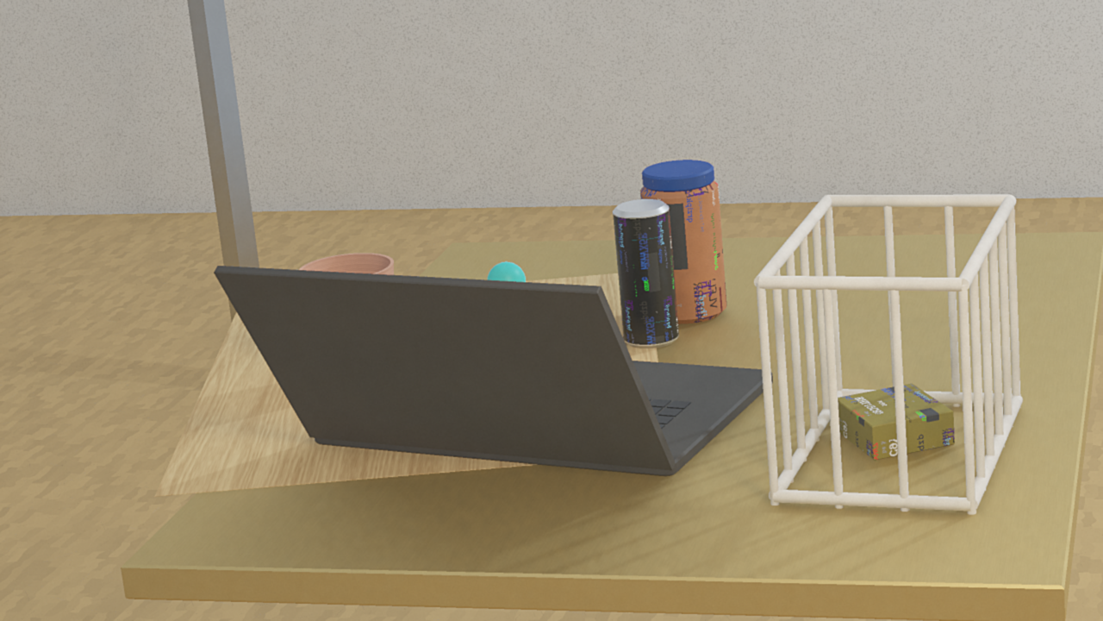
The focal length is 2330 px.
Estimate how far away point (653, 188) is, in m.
2.238
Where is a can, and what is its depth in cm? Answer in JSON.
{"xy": [645, 273], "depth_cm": 218.2}
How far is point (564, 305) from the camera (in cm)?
176.5
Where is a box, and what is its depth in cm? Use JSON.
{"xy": [878, 422], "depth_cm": 188.4}
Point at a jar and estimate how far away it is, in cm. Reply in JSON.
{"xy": [692, 235], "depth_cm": 223.8}
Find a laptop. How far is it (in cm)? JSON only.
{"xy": [478, 370], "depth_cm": 187.0}
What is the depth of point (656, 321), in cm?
219.6
